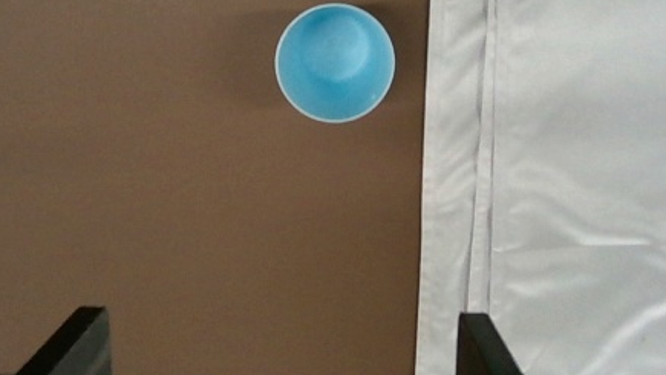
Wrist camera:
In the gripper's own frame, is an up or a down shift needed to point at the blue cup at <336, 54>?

Up.

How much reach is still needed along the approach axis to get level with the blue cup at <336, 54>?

Approx. 30 centimetres.

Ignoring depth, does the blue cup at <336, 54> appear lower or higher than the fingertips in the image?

Higher.

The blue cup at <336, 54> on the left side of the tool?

No.

